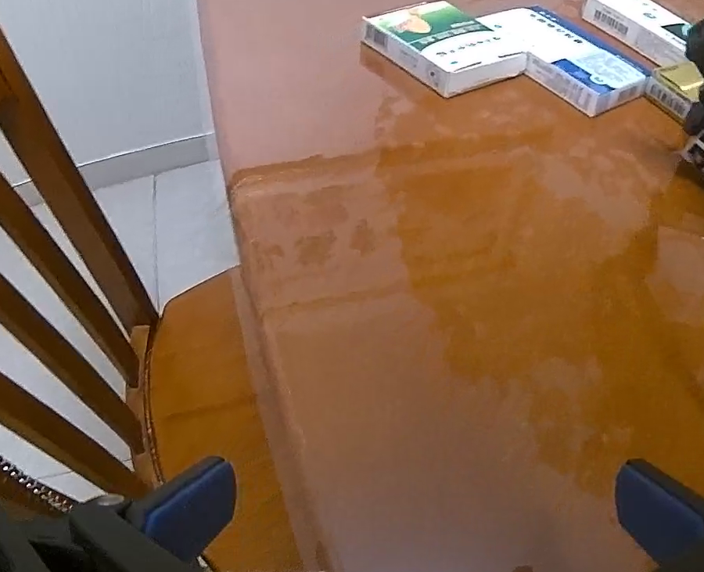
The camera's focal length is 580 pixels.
The distance between the camera and the surface at 160,84 comes out to 1.19 m.
The estimated depth of the surface at 416,386 from the camera is 0.21 m.
From the viewpoint of this photo, the surface at 494,95 is 0.33 m away.
The surface at 250,434 appears at a camera distance of 0.54 m.
The distance between the lens and the surface at 552,509 is 0.18 m.
The range from the camera to the surface at 326,439 is 0.20 m.
